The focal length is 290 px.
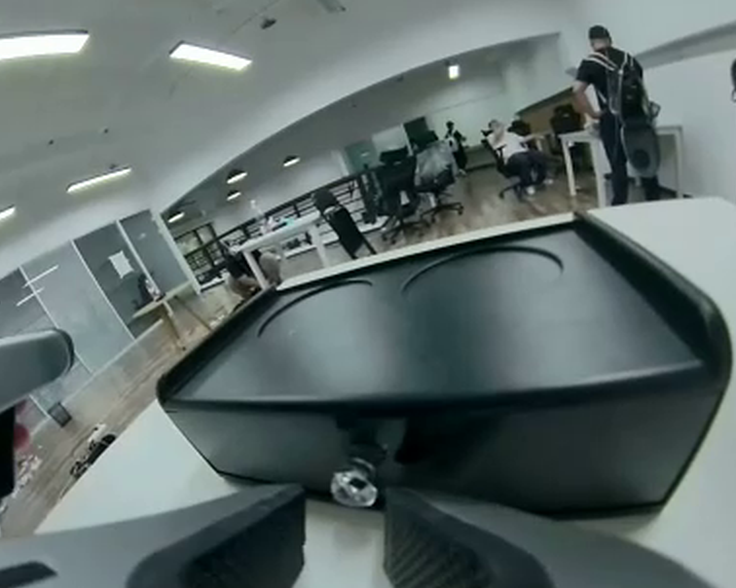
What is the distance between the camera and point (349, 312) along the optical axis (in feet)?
0.54

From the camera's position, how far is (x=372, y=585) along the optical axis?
0.08 meters

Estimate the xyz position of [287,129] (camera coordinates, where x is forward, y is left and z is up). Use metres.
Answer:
(4.000, 1.128, 2.428)

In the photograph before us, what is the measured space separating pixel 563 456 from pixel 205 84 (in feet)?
17.23

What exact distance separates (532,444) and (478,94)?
519.9cm

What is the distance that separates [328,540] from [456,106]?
16.904 ft

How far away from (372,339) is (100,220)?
588.9cm

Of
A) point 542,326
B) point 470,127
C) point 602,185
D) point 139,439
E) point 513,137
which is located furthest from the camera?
point 470,127

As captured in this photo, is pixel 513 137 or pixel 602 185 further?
pixel 513 137

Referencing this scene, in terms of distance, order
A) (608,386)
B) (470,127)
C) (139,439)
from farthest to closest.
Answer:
(470,127) > (139,439) > (608,386)

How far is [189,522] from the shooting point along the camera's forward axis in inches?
2.20

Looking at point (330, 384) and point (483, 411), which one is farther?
point (330, 384)

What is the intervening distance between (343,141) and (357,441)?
16.643ft

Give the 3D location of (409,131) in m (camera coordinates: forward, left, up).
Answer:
(4.376, -0.664, 2.530)

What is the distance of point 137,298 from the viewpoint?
421.6 cm

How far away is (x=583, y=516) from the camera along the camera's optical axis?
7.7 centimetres

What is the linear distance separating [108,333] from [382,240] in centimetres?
448.0

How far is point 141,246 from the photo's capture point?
14.430ft

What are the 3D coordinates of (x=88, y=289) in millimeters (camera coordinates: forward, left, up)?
(3546, 4401, 244)

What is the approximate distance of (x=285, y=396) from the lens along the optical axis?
0.11 meters

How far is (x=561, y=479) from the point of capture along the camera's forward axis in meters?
0.08

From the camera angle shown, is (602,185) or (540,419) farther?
(602,185)

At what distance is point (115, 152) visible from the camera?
384.9cm
